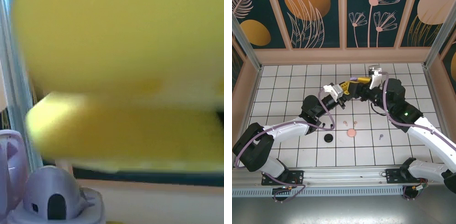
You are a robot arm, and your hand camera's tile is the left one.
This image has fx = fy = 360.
In camera coordinates, the spot at pixel (x=185, y=181) has a depth of 27.4 inches.
The z-distance from the camera to the spot at pixel (x=102, y=159) is 4.1 inches.
The spot at pixel (x=14, y=158) has a depth from the camera of 3.2 inches.
The depth of the spot at pixel (x=87, y=128) is 4.2 inches.
The real-world distance between the spot at pixel (x=60, y=216) and the spot at pixel (x=102, y=159) is approximately 1.5 inches.
